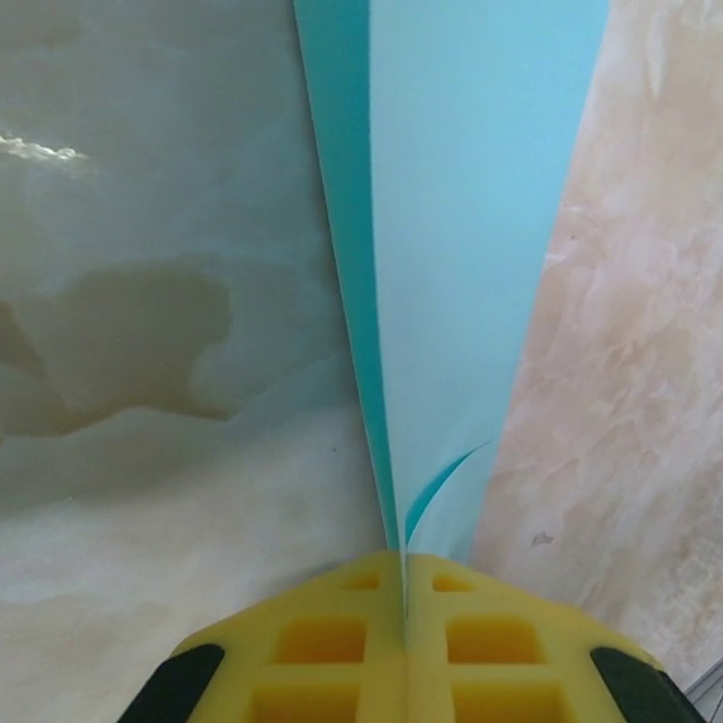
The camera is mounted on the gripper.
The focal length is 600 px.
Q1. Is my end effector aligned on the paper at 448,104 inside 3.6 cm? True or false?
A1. False.

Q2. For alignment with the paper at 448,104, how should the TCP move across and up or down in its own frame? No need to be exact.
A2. Right 1 cm, up 7 cm.

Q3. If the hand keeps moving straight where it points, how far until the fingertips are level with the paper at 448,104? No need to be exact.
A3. 5 cm.

